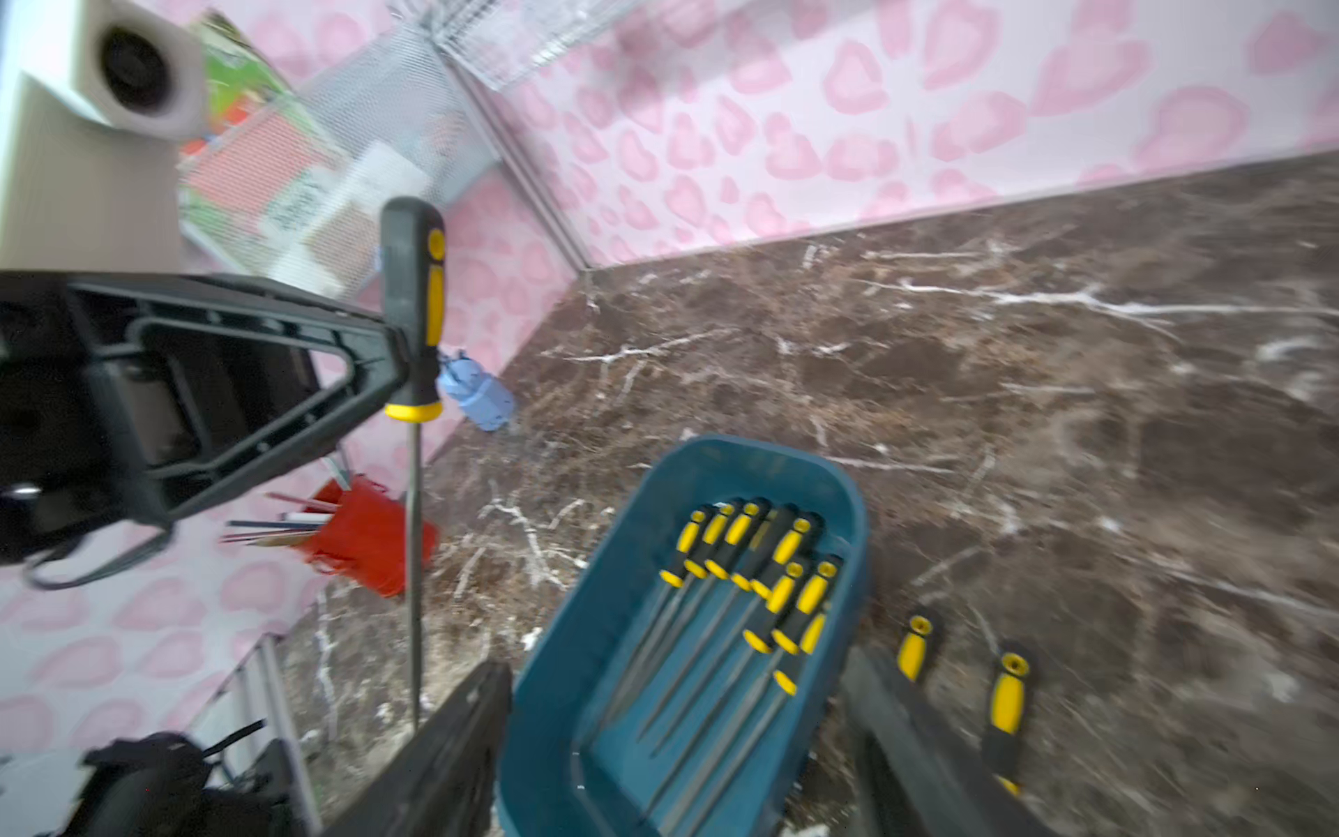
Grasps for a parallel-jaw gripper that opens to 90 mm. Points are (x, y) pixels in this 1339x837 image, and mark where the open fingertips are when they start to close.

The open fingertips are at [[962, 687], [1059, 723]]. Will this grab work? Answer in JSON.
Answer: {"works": true}

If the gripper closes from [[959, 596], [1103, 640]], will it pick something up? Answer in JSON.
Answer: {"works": false, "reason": "misses"}

